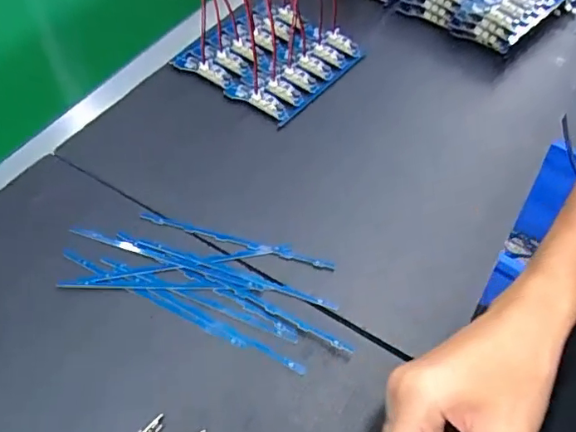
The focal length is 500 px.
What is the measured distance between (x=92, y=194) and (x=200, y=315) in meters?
0.154

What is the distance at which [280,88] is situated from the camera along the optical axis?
0.507 meters

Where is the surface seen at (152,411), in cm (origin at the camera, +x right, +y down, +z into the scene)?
(-8.8, 12.6, 30.4)

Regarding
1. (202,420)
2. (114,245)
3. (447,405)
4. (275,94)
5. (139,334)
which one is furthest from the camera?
(275,94)

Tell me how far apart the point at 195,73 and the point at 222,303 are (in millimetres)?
260

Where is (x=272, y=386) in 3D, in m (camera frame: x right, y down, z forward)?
(-0.011, 0.114, 0.320)

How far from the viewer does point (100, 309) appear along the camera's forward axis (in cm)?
35.3

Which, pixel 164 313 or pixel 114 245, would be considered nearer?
pixel 164 313

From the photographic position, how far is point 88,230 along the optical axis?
1.278 ft

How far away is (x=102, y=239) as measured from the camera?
1.270ft

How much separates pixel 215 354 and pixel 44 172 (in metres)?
0.222

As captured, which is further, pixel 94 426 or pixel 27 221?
pixel 27 221

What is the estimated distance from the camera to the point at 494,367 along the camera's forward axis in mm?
259

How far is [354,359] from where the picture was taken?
0.343m

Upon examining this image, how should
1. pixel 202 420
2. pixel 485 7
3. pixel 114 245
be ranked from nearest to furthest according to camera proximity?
pixel 202 420 < pixel 114 245 < pixel 485 7

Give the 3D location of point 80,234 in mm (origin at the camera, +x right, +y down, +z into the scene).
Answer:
(-164, 16, 387)

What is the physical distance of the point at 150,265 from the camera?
0.370 metres

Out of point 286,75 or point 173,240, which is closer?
point 173,240

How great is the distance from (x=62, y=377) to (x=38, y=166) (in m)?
0.189

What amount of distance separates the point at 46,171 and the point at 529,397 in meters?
0.391

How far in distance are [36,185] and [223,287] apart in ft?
0.608

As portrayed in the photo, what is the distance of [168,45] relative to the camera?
1.803 feet

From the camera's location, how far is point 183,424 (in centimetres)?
29.5
